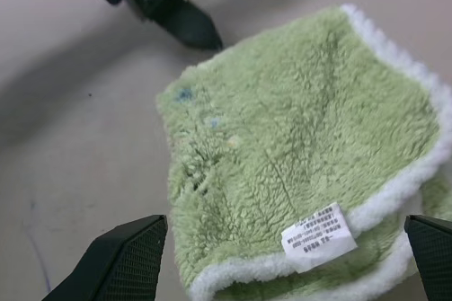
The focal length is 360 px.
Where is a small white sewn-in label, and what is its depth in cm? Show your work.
Position in the image: (320, 240)
Endpoints: (285, 253), (347, 224)
Apparent span = sqrt((347 - 285)^2 + (253 - 224)^2) = 68 px
Real span: about 2.4 cm
Distance from the camera = focal length * real span / apparent span = 360 * 2.4 / 68 = 12.7 cm
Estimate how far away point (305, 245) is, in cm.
12.5
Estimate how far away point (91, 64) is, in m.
0.298
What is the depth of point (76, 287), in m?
0.064
